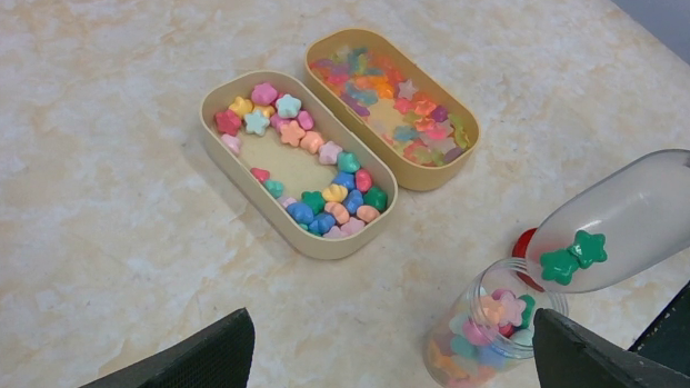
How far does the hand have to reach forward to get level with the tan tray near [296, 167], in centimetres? 27.3
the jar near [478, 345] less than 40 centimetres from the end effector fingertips yes
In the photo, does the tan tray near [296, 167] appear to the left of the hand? yes
